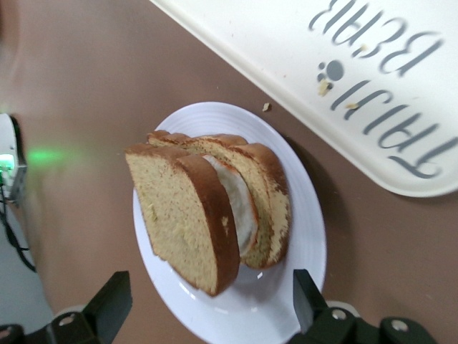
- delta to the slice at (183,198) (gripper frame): 2.1 cm to the left, 3.9 cm up, 3.0 cm forward.
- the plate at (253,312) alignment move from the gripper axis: 3.1 cm to the right, 6.6 cm down.
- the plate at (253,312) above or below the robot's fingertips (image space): Below.
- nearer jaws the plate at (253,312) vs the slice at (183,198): The slice.
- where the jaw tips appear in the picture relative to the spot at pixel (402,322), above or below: Above.
